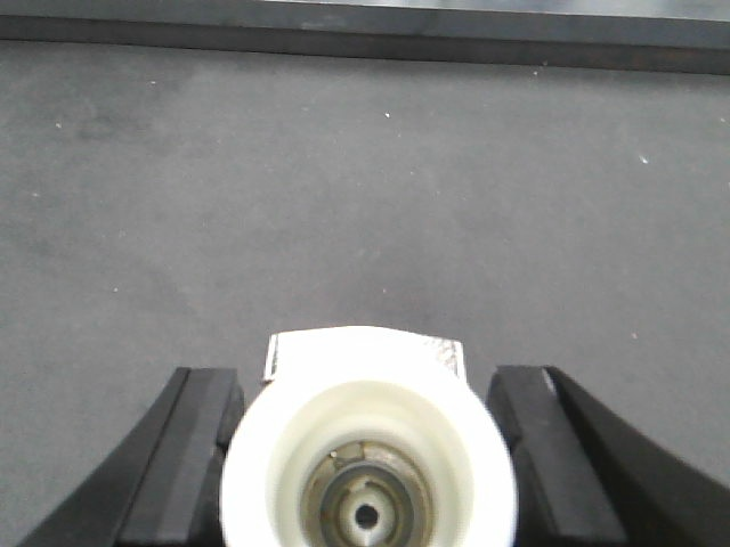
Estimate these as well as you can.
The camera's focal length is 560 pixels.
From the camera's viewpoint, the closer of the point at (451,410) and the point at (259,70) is the point at (451,410).
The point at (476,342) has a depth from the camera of 54 cm.
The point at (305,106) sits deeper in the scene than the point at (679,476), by 68 cm.
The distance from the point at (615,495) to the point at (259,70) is 81 cm.
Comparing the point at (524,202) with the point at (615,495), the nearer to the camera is the point at (615,495).
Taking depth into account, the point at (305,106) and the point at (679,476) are 73 cm apart.
